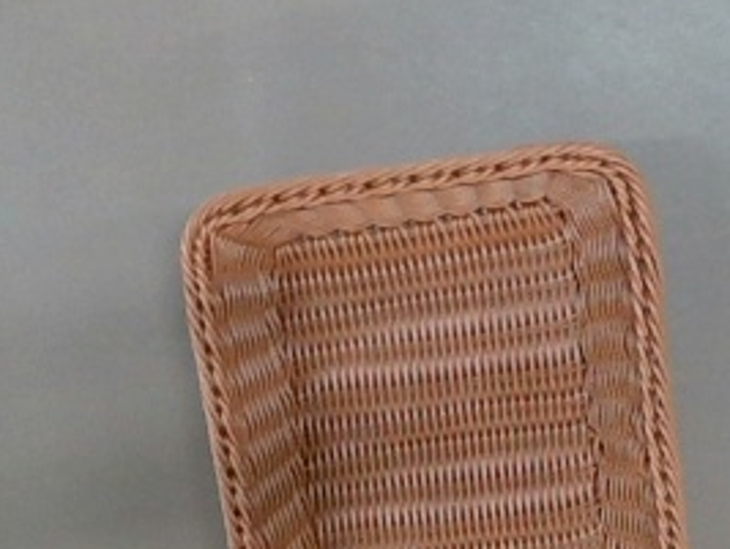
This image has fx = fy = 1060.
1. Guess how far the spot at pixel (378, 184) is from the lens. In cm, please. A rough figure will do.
The camera is 56 centimetres from the spot at pixel (378, 184).
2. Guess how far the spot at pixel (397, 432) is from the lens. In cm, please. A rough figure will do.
The camera is 62 centimetres from the spot at pixel (397, 432).
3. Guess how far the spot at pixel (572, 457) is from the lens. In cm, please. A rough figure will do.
The camera is 61 centimetres from the spot at pixel (572, 457).
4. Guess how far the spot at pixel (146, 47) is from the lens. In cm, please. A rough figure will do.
The camera is 61 centimetres from the spot at pixel (146, 47).
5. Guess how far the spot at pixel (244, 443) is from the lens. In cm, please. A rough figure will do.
The camera is 59 centimetres from the spot at pixel (244, 443).
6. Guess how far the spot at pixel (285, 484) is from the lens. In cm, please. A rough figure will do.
The camera is 62 centimetres from the spot at pixel (285, 484).
